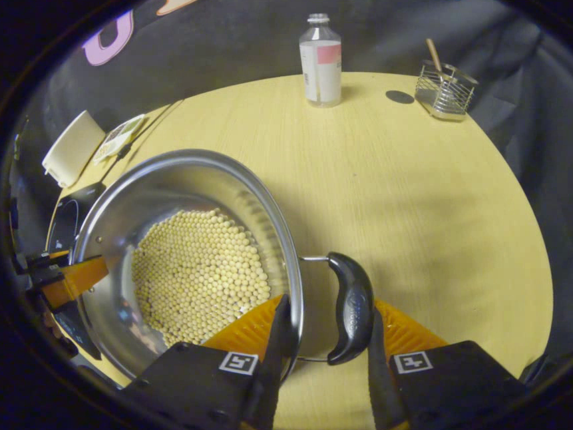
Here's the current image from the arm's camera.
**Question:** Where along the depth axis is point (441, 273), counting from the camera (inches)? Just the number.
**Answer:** 6.5

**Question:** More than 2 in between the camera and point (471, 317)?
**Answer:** Yes.

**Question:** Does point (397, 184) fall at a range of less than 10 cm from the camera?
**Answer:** No.

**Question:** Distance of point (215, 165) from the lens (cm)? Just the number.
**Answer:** 16.8

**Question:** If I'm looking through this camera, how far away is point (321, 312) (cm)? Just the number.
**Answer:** 17.0

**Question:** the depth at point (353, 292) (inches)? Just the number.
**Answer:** 4.2

